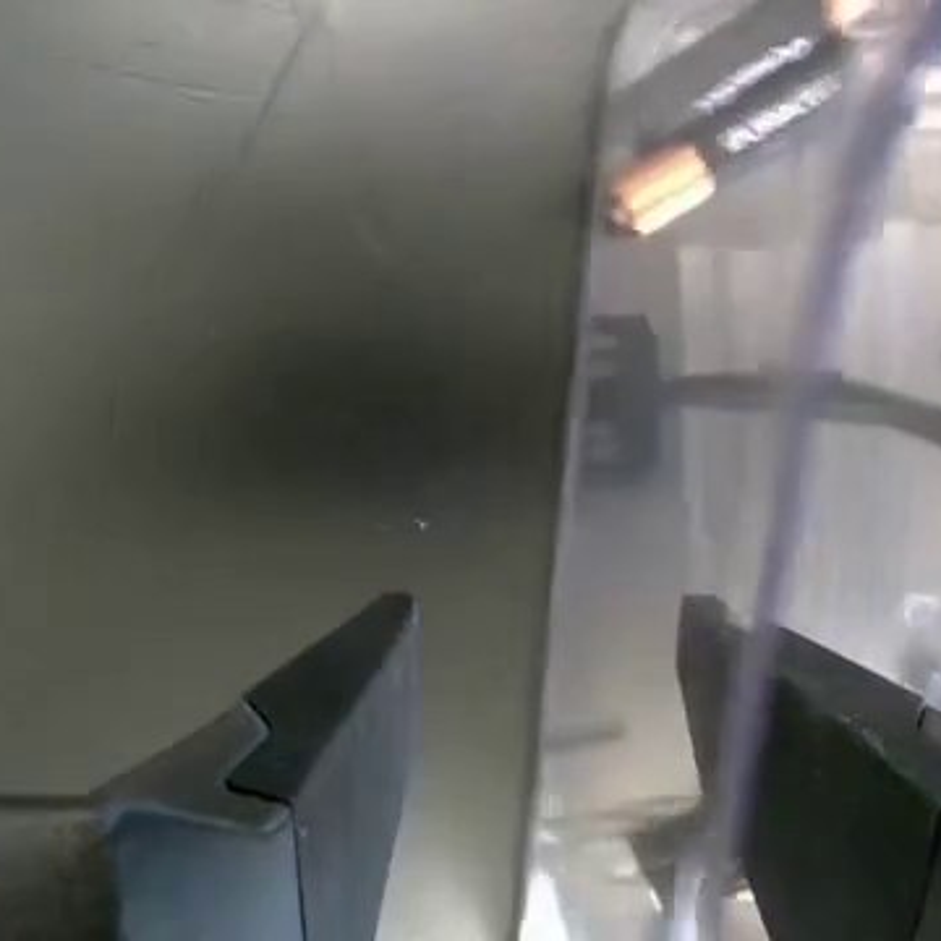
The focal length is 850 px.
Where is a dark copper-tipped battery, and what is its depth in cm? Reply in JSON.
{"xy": [712, 152], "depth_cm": 13.8}
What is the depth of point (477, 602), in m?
0.15
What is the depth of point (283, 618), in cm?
15.0
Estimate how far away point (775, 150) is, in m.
0.14
